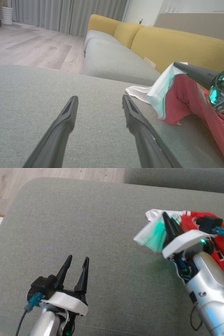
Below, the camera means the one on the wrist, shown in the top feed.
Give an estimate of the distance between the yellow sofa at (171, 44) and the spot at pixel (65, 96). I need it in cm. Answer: 96.2 cm
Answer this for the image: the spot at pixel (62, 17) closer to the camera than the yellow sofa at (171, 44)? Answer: Nope
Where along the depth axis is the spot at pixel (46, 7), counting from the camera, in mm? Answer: 2963 mm
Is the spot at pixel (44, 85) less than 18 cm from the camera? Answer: Nope
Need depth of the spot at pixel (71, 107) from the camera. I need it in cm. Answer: 8.6 cm
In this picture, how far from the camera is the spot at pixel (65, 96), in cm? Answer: 28.8 cm
